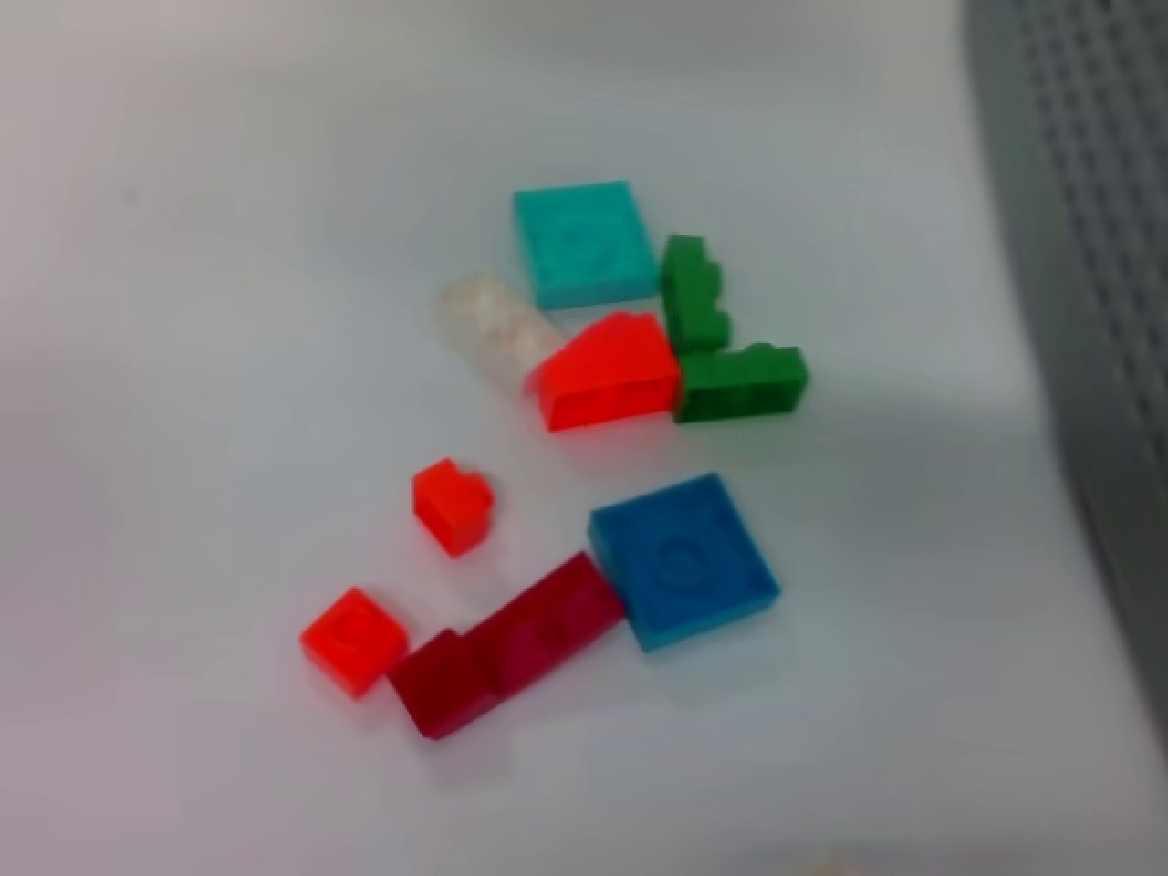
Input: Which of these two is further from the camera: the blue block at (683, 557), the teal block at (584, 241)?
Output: The teal block.
